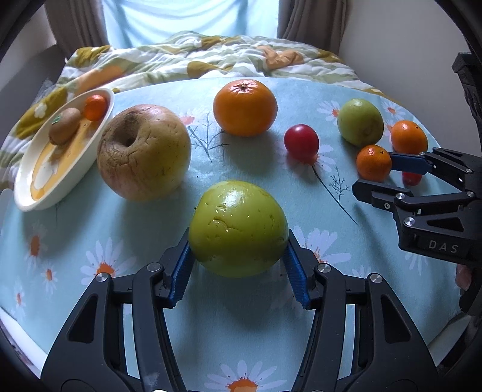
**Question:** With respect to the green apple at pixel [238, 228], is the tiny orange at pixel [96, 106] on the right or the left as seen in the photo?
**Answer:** left

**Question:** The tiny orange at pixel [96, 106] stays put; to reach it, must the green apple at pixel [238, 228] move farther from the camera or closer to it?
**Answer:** farther

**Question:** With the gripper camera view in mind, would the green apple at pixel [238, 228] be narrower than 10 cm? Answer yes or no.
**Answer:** Yes

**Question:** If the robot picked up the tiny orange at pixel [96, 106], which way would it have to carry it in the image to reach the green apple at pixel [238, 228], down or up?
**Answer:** down

